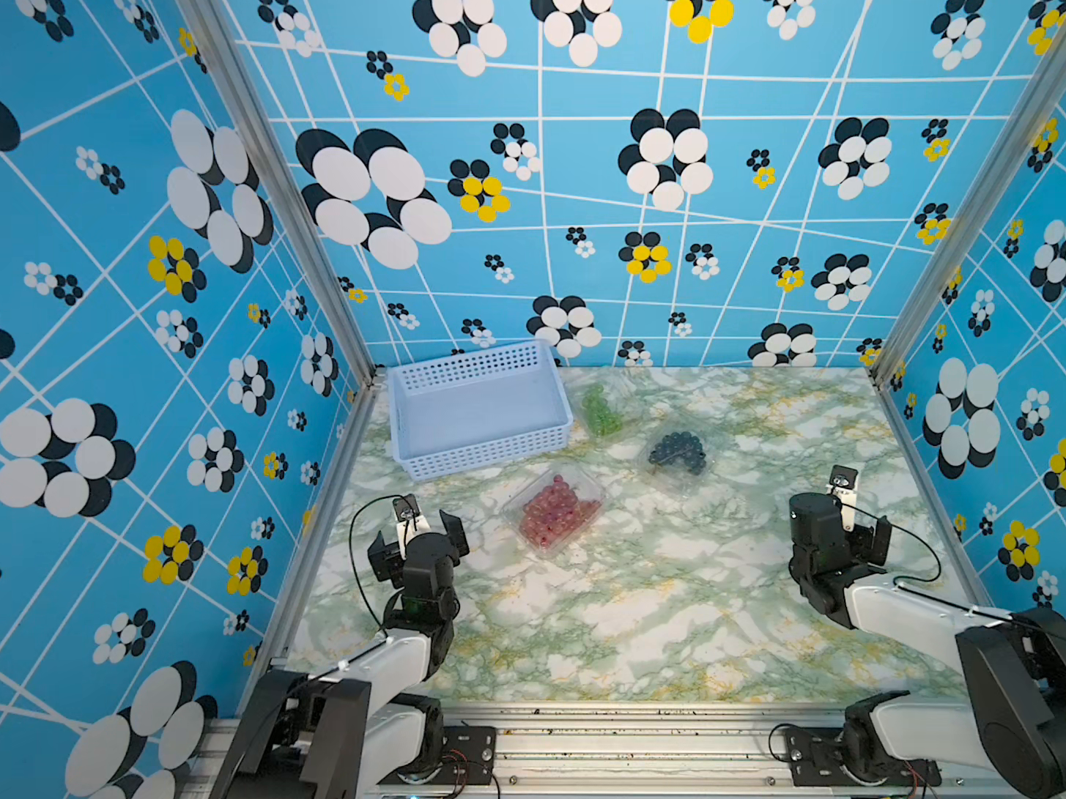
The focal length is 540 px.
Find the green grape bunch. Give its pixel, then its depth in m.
(599, 414), 1.124 m
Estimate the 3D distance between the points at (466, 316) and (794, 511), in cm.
77.8
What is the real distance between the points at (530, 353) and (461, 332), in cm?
15.9
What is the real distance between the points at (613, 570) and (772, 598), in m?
0.270
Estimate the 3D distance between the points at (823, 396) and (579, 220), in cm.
65.0
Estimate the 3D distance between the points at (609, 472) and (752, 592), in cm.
33.8
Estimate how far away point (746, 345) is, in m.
1.227
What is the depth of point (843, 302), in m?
1.127
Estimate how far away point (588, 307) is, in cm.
114.6
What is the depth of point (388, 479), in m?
1.059
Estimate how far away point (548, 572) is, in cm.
93.2
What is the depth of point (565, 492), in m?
0.984
